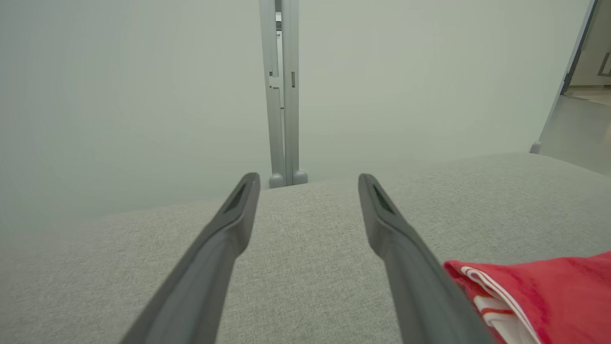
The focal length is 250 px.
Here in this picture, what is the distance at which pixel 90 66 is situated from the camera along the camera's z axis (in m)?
0.447

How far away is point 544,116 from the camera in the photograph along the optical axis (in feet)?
2.895

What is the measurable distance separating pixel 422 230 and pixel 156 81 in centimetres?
55.0

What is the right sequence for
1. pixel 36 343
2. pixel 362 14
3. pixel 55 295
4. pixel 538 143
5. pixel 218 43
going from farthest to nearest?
pixel 538 143
pixel 362 14
pixel 218 43
pixel 55 295
pixel 36 343

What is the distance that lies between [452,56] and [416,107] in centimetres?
16.2

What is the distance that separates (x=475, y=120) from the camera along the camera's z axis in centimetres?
79.2

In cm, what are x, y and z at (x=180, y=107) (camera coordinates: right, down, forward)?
(-27.4, -14.3, 52.9)

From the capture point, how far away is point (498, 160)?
0.469m

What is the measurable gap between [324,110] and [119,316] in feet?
1.831

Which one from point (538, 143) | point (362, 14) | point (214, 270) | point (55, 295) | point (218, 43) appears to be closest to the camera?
point (214, 270)

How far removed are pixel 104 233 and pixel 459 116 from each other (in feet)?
2.950

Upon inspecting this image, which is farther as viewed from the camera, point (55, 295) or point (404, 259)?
point (55, 295)

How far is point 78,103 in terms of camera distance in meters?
0.467

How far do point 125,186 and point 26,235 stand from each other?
318 millimetres

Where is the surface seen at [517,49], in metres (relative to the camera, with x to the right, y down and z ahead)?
(0.638, -0.370, 0.714)

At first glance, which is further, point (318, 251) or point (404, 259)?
point (318, 251)

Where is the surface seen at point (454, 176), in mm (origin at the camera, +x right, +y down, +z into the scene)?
(239, 6, 396)

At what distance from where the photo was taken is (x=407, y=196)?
335 mm

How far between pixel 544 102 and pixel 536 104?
0.045 meters

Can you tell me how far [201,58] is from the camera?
499mm

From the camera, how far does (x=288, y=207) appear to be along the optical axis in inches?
12.37

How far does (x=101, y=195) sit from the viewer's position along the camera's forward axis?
0.561 meters

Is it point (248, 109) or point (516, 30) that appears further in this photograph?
point (516, 30)
